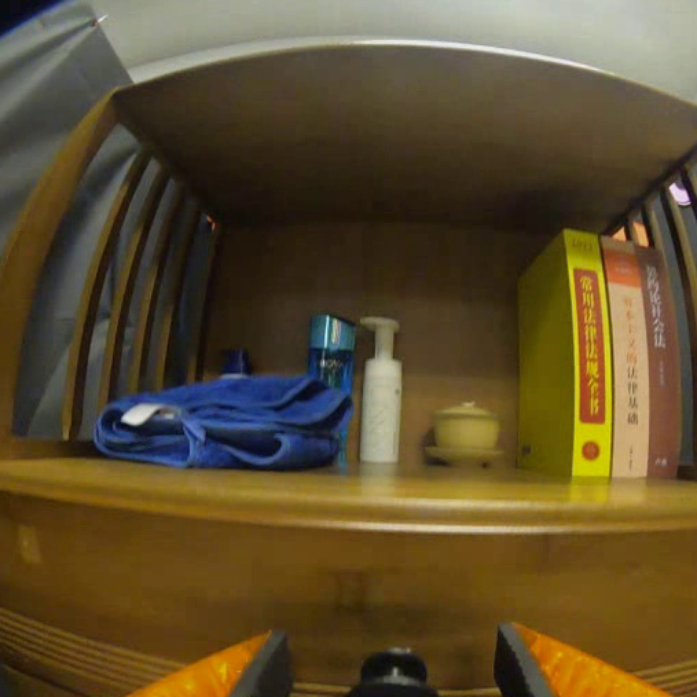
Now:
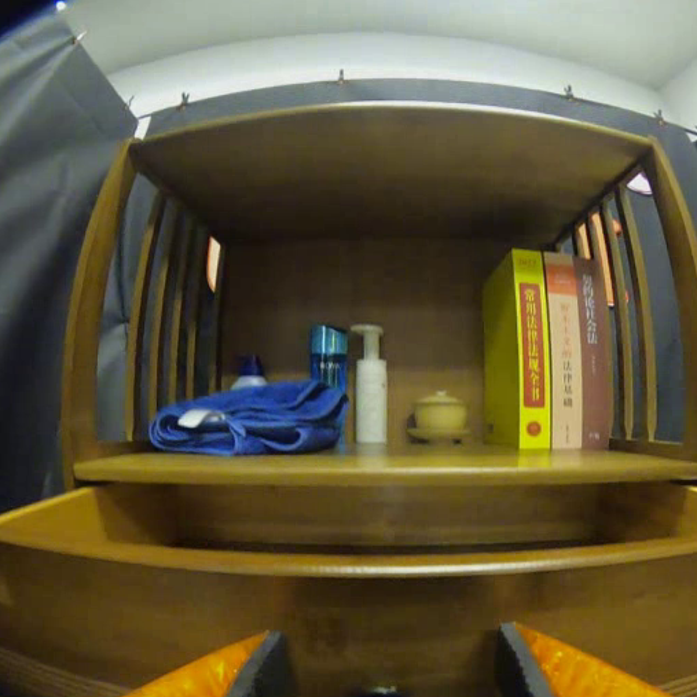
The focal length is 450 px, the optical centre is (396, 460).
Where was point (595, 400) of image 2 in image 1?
[663, 418]
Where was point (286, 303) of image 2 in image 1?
[286, 294]
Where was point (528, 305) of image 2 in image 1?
[585, 296]
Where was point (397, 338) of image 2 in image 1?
[416, 338]
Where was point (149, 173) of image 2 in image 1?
[132, 125]
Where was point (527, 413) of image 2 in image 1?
[583, 430]
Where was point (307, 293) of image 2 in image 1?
[311, 283]
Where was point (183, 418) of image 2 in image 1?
[129, 414]
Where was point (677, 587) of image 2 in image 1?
moved
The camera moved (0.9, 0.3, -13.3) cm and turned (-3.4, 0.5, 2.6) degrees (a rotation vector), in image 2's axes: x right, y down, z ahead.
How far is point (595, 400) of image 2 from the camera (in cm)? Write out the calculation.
Same point in image 1: (663, 418)
Lens distortion: too large to triangulate
Estimated depth ≈ 51.7 cm
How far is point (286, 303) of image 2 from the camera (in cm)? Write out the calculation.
Same point in image 1: (286, 294)
Lens distortion: too large to triangulate
Estimated depth ≈ 68.3 cm
